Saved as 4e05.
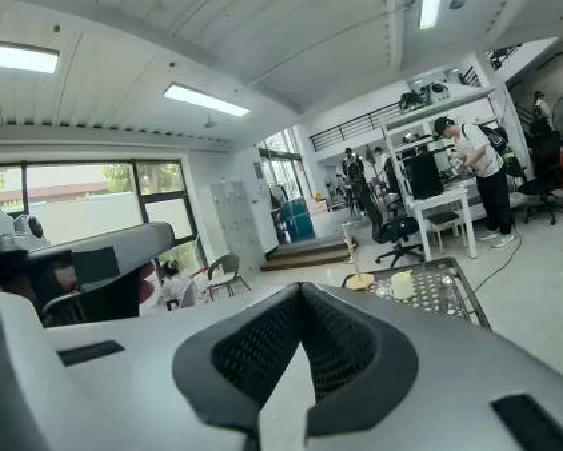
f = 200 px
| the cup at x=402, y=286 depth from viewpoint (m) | 0.73 |
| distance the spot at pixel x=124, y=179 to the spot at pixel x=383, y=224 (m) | 3.84 |
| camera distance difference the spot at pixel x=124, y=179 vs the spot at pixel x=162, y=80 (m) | 1.05 |
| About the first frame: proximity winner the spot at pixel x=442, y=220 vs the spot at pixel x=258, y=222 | spot at pixel x=442, y=220 |
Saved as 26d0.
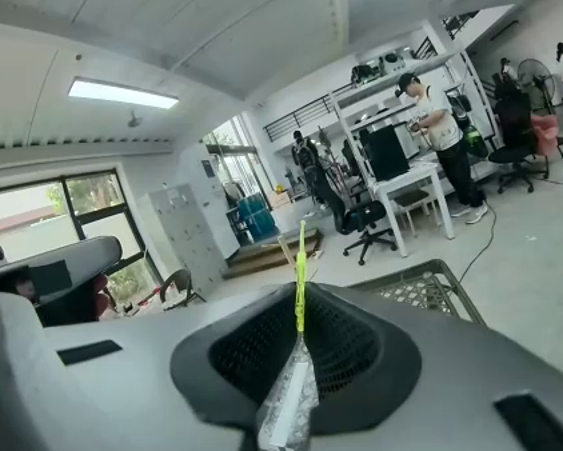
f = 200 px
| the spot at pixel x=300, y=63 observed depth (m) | 2.47 |
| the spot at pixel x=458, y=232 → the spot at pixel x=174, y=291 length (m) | 3.37 |
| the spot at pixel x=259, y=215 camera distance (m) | 4.29 |
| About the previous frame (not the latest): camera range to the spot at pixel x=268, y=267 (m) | 3.79 |
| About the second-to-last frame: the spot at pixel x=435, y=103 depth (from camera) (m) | 1.94 |
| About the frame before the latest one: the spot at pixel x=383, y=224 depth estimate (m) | 2.34 |
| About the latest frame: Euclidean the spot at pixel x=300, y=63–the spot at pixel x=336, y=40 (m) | 0.67 |
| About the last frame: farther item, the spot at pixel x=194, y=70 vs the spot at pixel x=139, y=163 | spot at pixel x=139, y=163 |
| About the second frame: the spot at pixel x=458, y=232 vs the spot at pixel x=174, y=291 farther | spot at pixel x=174, y=291 |
